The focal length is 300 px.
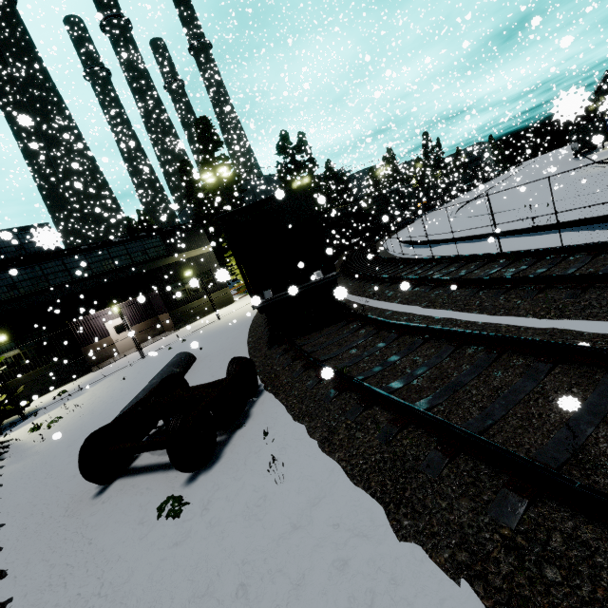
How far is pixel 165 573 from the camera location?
336cm

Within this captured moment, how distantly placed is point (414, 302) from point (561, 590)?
24.4 ft

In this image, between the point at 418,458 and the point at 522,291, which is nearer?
the point at 418,458

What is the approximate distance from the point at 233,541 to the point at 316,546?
41.2 inches

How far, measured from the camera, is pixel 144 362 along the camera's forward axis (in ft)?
52.4

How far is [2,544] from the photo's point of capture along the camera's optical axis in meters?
4.78

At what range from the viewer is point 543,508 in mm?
2496

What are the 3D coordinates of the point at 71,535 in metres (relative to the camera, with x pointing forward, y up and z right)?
(4.55, -3.46, -3.48)

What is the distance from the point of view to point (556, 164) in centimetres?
4831

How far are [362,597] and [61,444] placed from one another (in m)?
9.78

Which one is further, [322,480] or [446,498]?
[322,480]

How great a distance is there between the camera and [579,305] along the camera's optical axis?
17.7ft

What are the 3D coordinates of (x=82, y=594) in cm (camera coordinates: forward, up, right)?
(346, -330, -253)

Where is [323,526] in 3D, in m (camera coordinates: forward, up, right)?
(3.20, -2.34, 0.20)

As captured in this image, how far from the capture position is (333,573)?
2.72 m

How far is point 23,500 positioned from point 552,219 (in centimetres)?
1808

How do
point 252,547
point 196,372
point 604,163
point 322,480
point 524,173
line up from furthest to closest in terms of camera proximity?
point 524,173
point 604,163
point 196,372
point 322,480
point 252,547

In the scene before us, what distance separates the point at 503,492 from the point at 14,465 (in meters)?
11.3

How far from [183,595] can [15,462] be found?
8.73 metres

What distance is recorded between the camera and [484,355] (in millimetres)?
4797

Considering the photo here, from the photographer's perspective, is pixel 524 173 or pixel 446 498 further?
pixel 524 173

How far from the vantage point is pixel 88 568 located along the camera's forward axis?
381cm

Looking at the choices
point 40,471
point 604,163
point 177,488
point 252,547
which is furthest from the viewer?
point 604,163
